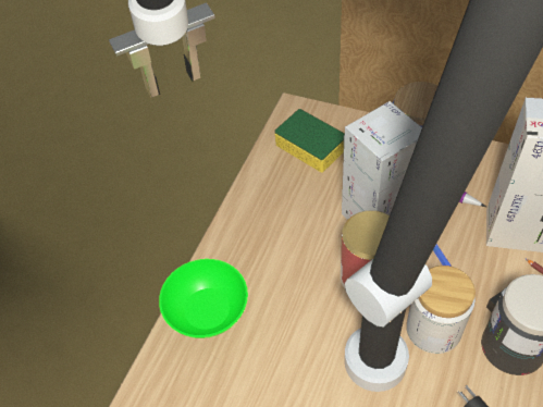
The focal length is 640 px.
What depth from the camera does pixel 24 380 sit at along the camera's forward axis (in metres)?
1.60

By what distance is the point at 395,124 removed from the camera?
801 mm

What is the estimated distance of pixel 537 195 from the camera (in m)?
0.80

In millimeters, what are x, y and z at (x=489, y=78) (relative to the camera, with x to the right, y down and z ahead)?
(119, -68, 361)

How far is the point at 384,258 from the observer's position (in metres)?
0.57

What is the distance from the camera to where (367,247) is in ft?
2.57

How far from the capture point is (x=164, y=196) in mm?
1936

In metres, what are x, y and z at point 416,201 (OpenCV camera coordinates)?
(0.107, -0.001, 0.481)

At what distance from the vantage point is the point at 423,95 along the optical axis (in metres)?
0.95

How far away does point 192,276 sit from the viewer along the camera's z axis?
2.889ft

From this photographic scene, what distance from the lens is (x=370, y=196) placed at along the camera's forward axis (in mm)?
841

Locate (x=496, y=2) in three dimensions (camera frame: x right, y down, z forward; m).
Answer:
(0.110, -0.098, 0.324)
